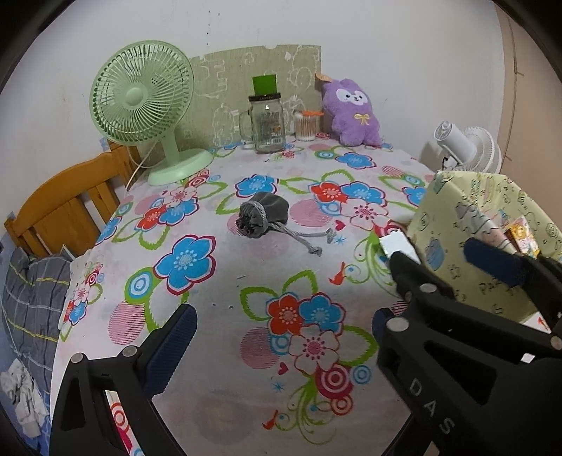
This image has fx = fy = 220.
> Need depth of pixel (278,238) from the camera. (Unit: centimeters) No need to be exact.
25 cm
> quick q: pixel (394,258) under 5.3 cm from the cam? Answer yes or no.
no
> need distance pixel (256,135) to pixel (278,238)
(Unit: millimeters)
301 mm
